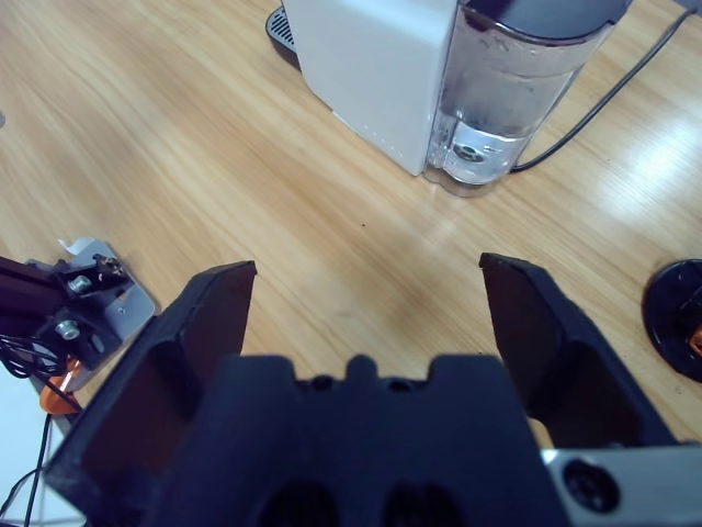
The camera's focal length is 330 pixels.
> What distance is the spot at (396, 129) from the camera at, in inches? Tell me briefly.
The camera is 11.6 inches from the spot at (396, 129).
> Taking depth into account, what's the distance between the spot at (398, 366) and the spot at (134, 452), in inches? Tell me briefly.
roughly 9.4 inches
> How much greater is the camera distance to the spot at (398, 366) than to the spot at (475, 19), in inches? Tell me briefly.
4.4 inches, approximately.
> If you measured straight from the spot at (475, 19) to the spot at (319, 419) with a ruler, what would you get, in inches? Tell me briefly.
Close to 8.5 inches.
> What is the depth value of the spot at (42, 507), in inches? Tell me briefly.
About 10.6 inches.
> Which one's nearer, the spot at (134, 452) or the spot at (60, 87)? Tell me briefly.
Going with the spot at (134, 452).
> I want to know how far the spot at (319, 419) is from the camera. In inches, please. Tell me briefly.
Close to 1.9 inches.
